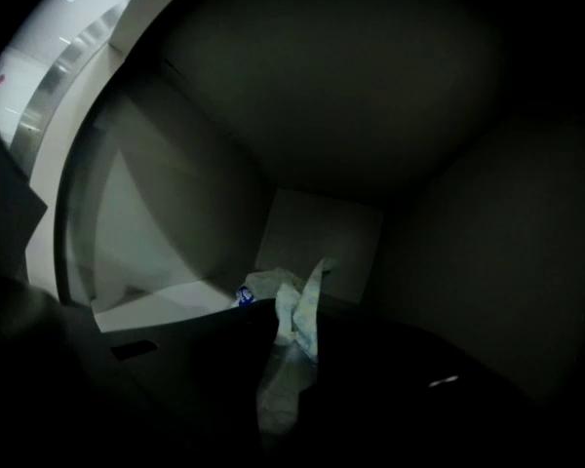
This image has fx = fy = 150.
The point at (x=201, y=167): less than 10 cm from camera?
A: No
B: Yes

A

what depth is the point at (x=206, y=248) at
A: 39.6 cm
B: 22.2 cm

B

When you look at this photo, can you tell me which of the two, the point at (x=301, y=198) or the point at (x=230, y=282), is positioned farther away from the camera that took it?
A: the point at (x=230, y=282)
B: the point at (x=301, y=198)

B

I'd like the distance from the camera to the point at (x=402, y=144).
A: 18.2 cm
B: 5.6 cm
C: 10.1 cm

C

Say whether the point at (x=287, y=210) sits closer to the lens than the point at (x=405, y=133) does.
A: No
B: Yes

A

